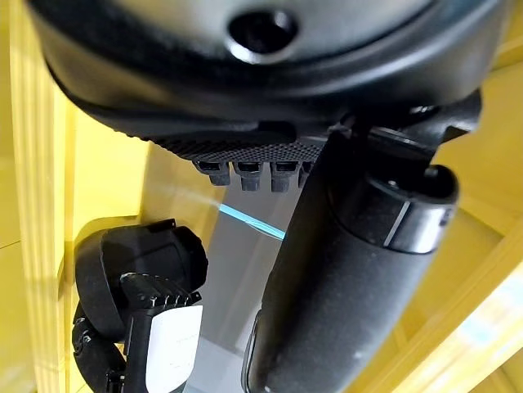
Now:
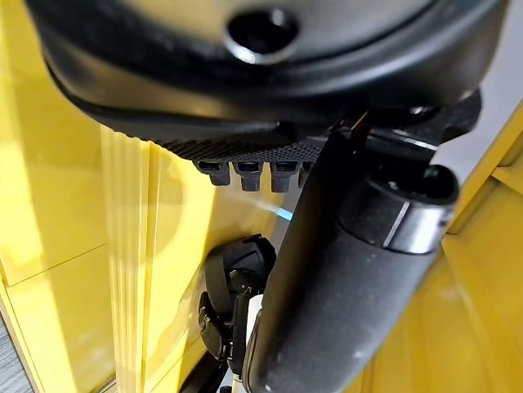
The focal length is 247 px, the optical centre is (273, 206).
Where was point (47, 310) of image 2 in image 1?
out of view
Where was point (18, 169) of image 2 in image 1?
out of view
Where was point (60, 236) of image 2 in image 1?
out of view
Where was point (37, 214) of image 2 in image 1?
out of view
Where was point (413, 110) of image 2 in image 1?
on the gripper
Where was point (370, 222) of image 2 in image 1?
on the gripper
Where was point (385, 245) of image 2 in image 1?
on the gripper
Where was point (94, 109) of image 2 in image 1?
on the gripper
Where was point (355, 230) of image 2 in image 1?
on the gripper
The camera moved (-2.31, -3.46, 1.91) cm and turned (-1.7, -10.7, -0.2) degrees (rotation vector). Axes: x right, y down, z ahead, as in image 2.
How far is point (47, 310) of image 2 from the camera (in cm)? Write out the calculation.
Same point in image 1: out of view, so can't triangulate
Estimated depth ≈ 56.4 cm
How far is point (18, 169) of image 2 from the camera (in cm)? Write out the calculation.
Same point in image 1: out of view, so can't triangulate
Estimated depth ≈ 40.2 cm
